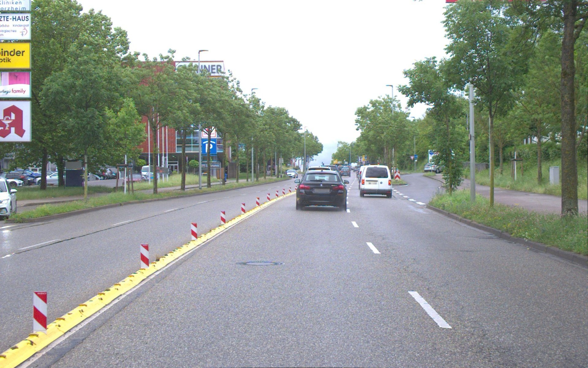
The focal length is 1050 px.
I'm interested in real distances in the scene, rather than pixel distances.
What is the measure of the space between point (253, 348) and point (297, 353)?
1.25 feet

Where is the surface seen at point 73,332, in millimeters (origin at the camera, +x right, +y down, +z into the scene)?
(-1991, 1378, 9554)

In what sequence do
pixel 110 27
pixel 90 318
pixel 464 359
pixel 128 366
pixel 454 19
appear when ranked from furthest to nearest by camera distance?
pixel 110 27 > pixel 454 19 > pixel 90 318 > pixel 464 359 > pixel 128 366

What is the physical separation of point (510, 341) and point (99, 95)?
3473 cm

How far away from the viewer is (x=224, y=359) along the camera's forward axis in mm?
8316

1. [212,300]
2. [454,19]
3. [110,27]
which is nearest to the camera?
[212,300]

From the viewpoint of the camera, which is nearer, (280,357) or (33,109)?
(280,357)

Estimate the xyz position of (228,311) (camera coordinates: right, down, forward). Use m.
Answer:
(-0.66, 1.37, 11.02)

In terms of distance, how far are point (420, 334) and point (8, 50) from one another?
5414 centimetres

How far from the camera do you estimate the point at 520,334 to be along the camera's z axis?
998 centimetres

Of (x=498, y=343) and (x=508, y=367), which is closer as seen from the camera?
(x=508, y=367)

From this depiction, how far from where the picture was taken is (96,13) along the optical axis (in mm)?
67982

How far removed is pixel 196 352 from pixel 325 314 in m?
2.57

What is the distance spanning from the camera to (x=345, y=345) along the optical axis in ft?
29.9

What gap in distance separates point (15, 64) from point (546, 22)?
1610 inches

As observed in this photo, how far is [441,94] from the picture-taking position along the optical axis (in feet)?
136

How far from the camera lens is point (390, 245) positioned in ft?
68.6

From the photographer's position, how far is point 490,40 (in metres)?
31.1

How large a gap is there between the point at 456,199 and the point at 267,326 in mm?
28488

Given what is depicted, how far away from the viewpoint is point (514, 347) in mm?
9141

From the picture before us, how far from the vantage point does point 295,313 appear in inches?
443

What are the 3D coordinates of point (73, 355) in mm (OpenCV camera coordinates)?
(-1823, 1451, 8753)
